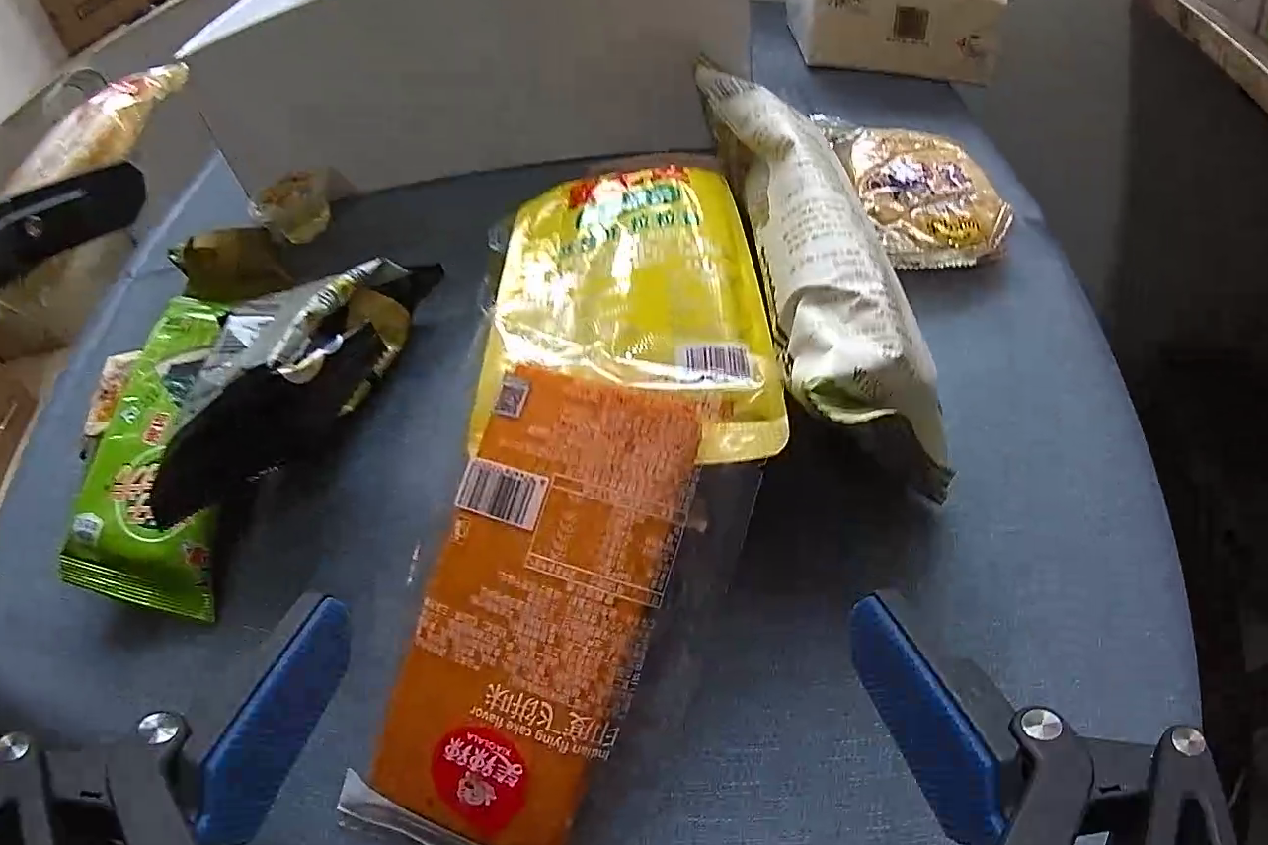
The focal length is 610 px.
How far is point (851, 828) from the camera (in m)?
0.12
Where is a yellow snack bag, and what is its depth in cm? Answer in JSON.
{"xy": [630, 281], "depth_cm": 18.3}
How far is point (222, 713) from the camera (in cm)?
6.7
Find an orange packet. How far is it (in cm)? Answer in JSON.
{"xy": [547, 584], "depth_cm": 13.9}
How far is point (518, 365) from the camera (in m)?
0.16
